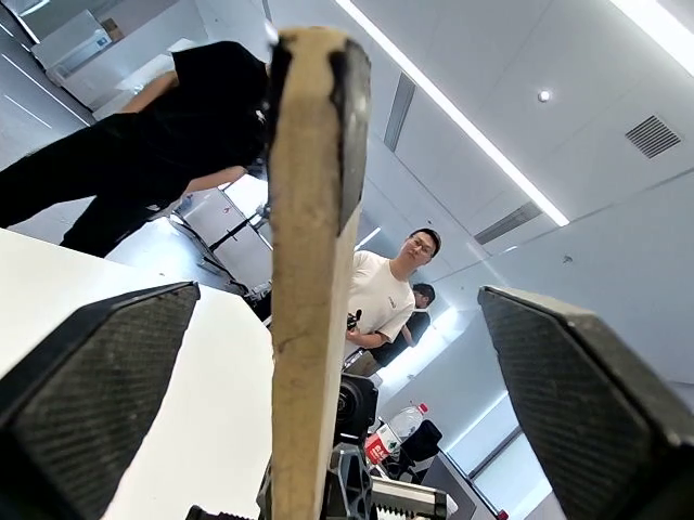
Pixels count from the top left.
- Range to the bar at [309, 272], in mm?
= 58
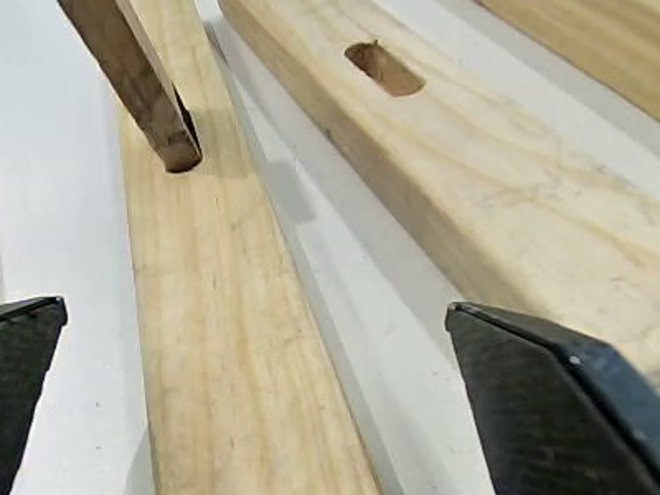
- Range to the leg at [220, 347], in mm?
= 100
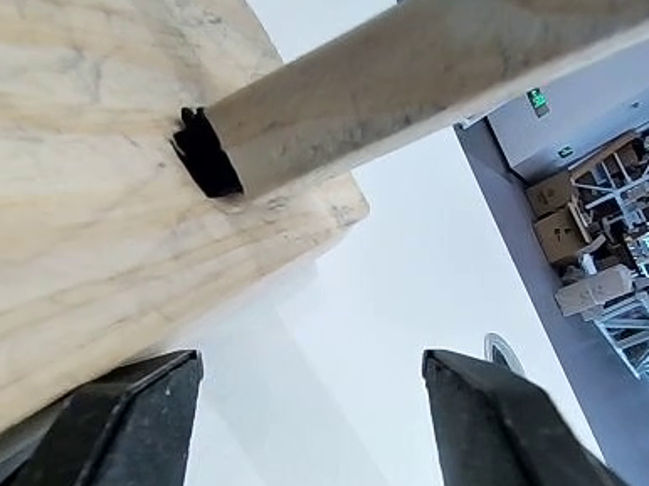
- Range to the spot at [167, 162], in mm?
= 97
